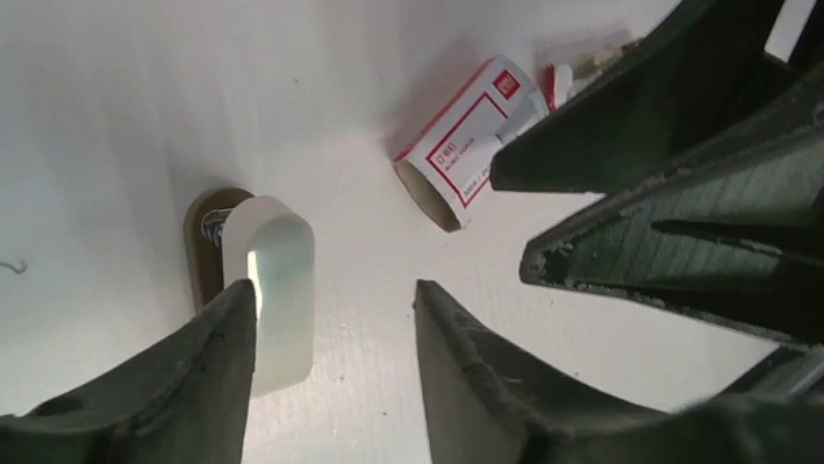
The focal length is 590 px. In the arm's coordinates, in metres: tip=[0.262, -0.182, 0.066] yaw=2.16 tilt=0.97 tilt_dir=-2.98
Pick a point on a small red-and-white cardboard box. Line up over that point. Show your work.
Small red-and-white cardboard box: pixel (496, 105)
Spot straight below the gripper: (304, 286)
Gap right in the image ≈ 0.102 m
Gap up in the image ≈ 0.063 m
Image right, in the arm's axes = (cos(yaw), sin(yaw)) = (cos(2.16), sin(2.16)) = (-0.556, 0.831)
Image up, in the arm's axes = (-sin(yaw), cos(yaw)) = (-0.831, -0.556)
Move = gap right × image right + gap up × image up = 0.102 × (-0.556, 0.831) + 0.063 × (-0.831, -0.556) = (-0.109, 0.050) m
Target = tip + move = (0.262, -0.182) + (-0.109, 0.050) = (0.153, -0.132) m
Length of the move = √((-0.109)² + 0.050²) = 0.120 m
Lined up before the move (within 0.02 m)? 0.120 ≥ 0.02, so no
